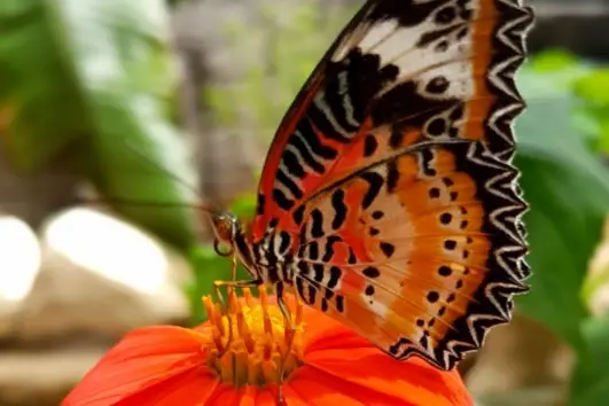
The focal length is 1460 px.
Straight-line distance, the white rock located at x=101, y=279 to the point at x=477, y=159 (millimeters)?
270
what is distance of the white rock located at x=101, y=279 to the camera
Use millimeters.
472
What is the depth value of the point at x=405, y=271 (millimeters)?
232
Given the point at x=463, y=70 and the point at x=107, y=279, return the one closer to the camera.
point at x=463, y=70
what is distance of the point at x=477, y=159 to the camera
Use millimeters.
226
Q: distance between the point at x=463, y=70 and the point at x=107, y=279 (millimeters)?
272
